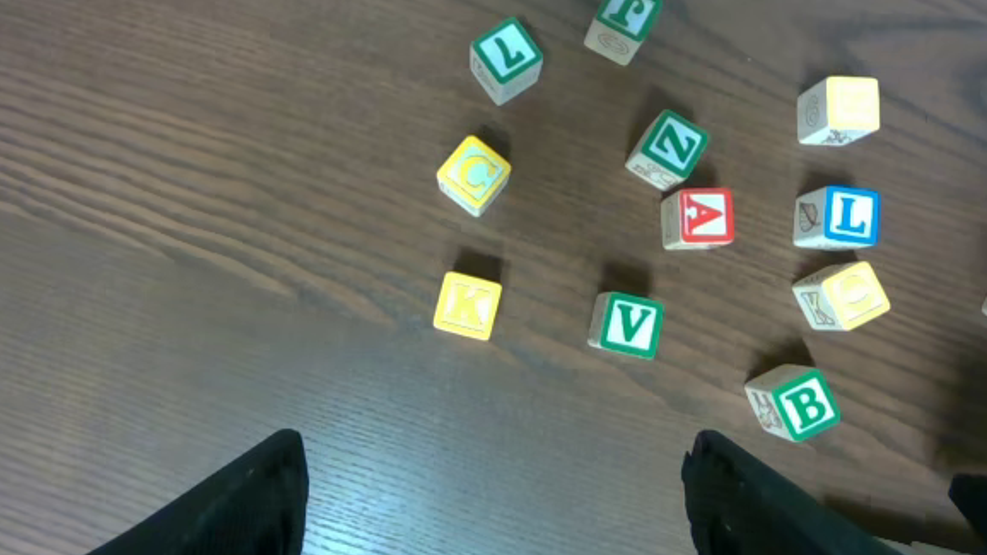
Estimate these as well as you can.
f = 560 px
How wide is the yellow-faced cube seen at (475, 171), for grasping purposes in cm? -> 3 cm
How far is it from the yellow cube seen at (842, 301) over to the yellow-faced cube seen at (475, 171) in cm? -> 21 cm
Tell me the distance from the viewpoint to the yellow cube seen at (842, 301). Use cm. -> 30 cm
